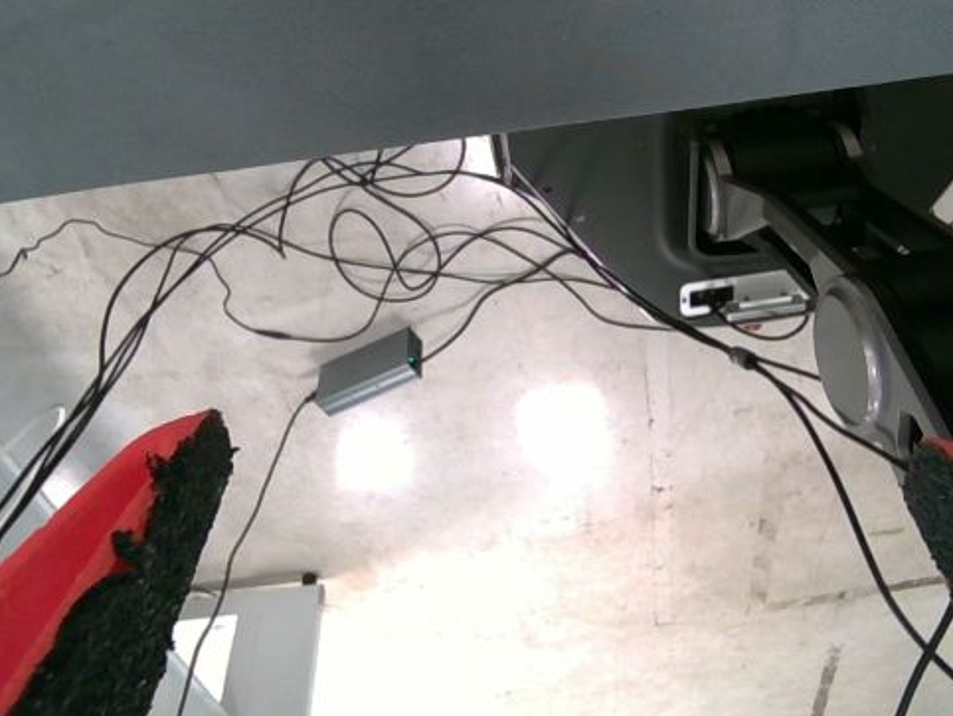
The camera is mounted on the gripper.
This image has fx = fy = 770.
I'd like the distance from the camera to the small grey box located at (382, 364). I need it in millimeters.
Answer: 1382 millimeters
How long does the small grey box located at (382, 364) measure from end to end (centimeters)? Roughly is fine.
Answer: 21 centimeters
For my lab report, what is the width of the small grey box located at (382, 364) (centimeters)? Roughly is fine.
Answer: 9 centimeters
